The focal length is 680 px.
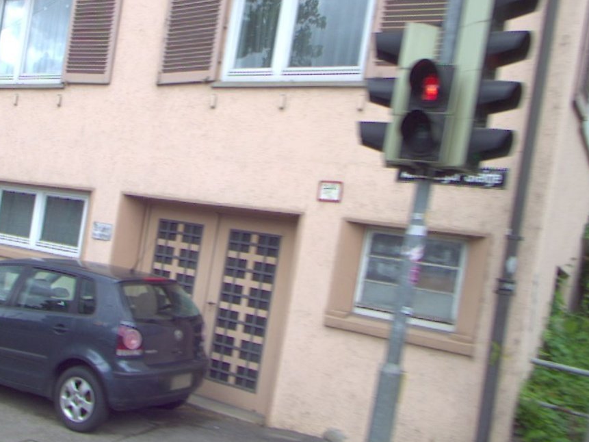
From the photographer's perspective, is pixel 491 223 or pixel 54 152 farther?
pixel 54 152

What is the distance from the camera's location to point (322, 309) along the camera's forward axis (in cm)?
687

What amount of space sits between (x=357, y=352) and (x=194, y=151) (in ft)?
9.48

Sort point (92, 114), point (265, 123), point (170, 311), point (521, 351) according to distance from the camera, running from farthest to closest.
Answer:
point (92, 114) → point (265, 123) → point (170, 311) → point (521, 351)

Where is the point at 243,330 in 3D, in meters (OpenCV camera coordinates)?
(-0.58, 1.18, 7.58)

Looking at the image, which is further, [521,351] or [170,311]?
[170,311]

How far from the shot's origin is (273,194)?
7279mm

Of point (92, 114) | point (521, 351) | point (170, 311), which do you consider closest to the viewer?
point (521, 351)

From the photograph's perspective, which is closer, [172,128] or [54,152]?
[172,128]

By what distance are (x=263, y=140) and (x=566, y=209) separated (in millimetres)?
3079

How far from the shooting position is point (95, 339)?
5.80m

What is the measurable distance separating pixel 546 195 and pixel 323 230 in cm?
200

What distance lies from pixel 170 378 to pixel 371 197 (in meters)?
2.58

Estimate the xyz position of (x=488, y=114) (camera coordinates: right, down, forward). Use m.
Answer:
(1.17, -0.62, 4.49)

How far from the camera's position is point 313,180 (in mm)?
7061

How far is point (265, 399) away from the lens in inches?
289

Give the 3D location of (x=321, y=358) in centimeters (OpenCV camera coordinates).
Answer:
(26, 132, 679)

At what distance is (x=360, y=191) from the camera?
6.87 meters

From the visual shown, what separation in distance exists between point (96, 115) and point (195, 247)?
2198 millimetres

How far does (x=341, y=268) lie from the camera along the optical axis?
269 inches

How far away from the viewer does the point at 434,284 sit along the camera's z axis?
21.7ft

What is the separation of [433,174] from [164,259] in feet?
14.7

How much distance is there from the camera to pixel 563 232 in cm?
728
